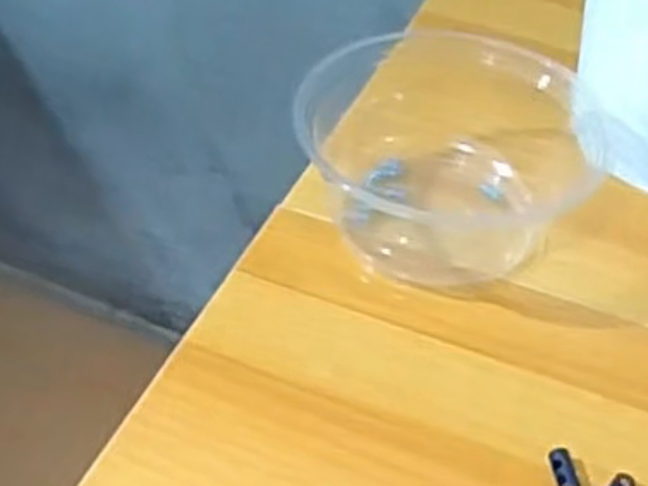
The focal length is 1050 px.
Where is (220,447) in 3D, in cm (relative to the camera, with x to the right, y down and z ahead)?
(-3.9, 7.7, 38.9)

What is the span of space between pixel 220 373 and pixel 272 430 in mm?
35

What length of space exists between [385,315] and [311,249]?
0.051 meters

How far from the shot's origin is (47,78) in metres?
0.882

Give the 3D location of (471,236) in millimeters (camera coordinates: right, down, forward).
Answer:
(67, -3, 483)

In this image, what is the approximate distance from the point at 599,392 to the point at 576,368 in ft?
0.045

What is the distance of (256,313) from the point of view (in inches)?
17.31

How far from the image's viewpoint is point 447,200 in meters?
0.498

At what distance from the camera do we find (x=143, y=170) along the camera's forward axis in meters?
0.921

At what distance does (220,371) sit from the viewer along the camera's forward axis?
417 mm

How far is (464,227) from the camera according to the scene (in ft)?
1.597

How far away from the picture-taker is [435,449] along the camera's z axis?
39.7 centimetres

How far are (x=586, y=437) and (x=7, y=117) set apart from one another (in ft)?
2.393

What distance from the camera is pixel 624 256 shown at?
0.480m

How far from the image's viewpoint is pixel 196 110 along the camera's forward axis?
0.863m

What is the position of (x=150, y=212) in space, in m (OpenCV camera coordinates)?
(-0.159, -0.028, 0.958)
